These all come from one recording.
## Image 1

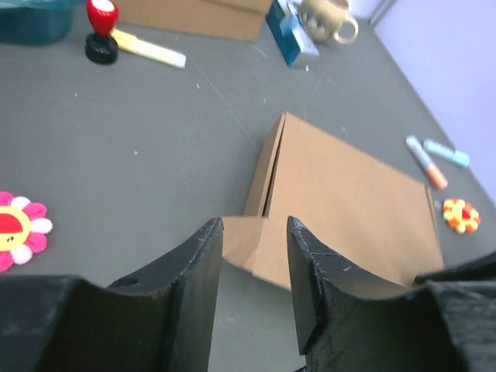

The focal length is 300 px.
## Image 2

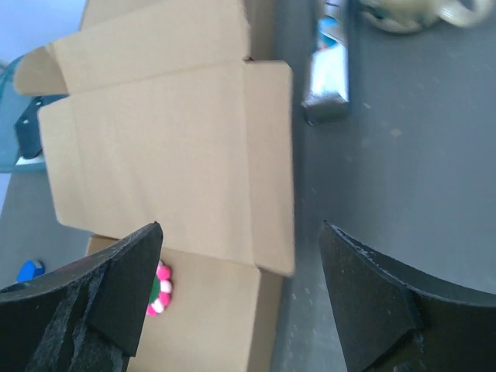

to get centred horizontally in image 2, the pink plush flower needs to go right.
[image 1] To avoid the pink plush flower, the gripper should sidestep right.
